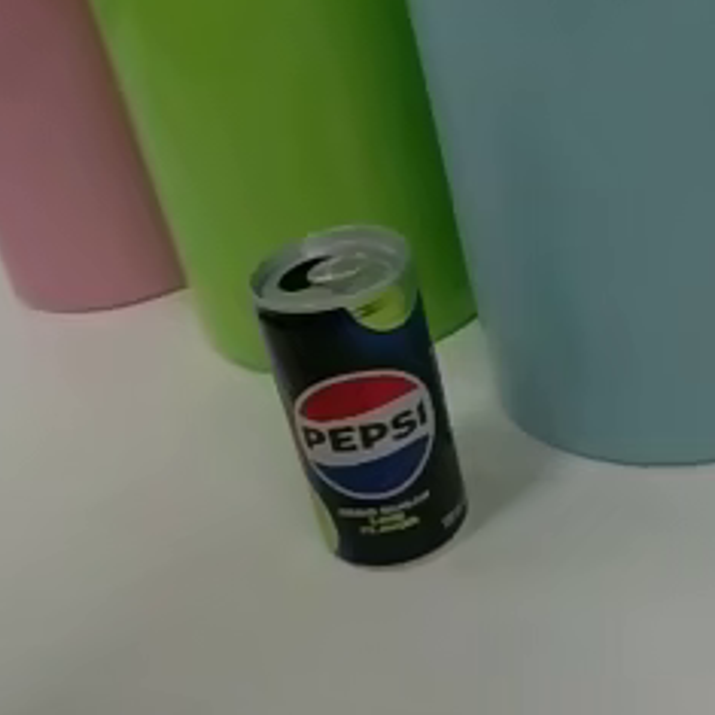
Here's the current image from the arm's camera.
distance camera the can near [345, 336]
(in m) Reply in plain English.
The can near [345, 336] has a depth from the camera of 0.361 metres.
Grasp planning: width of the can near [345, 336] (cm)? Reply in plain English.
The estimated width of the can near [345, 336] is 4.9 centimetres.
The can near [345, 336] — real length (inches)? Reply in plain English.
The estimated length of the can near [345, 336] is 4.5 inches.
